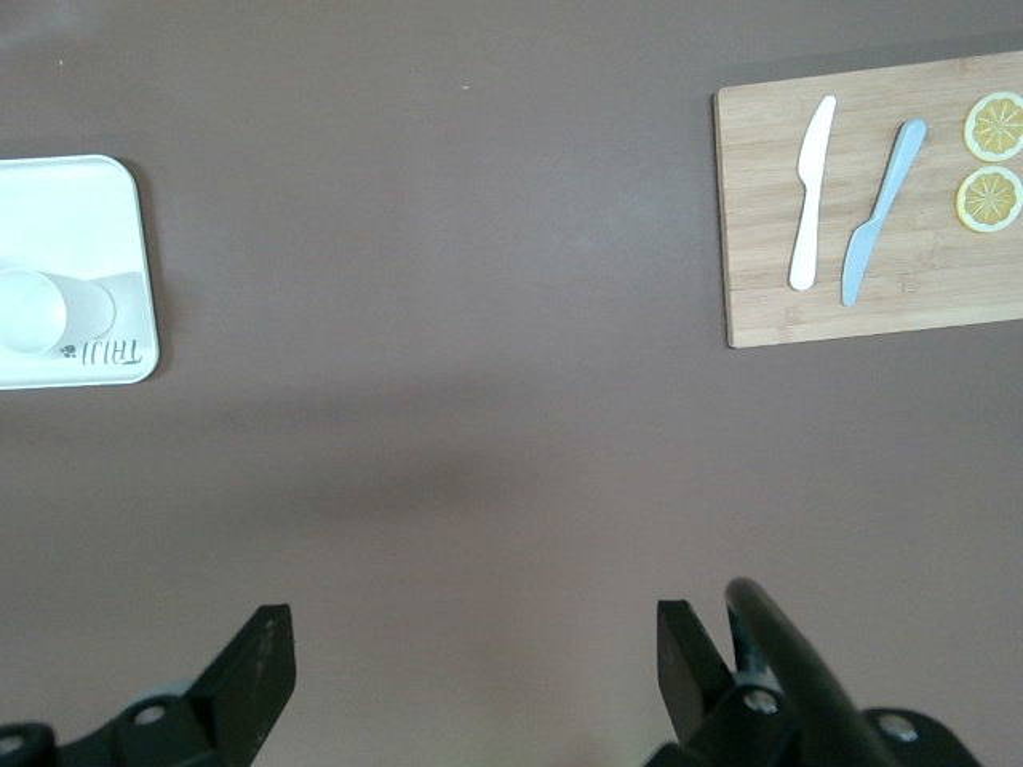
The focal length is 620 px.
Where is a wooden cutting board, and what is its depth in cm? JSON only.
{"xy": [935, 272], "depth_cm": 57.7}
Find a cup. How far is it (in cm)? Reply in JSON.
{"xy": [48, 310], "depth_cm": 54.7}
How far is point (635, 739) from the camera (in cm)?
67.0
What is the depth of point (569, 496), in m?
0.632
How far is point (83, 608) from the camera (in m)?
0.662
